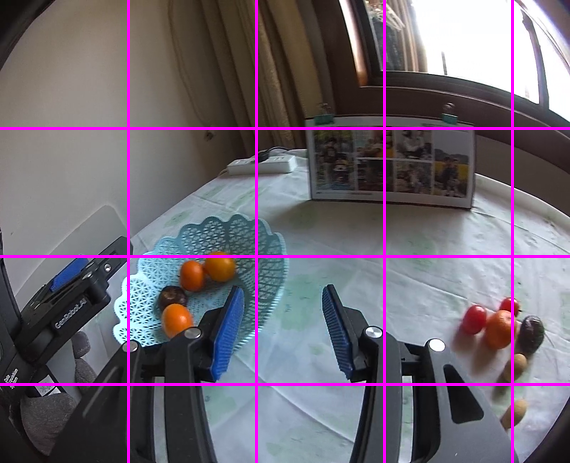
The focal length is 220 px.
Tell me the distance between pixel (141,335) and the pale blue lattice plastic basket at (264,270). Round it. 17 centimetres
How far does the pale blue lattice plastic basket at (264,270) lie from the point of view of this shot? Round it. Roughly 25 centimetres from the viewpoint.
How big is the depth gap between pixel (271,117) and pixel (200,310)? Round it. Around 49 centimetres deeper.
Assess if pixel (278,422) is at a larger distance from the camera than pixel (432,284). No.
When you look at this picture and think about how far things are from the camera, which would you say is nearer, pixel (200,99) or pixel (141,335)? Pixel (141,335) is nearer the lens.
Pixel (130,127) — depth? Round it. Somewhere near 55 centimetres.
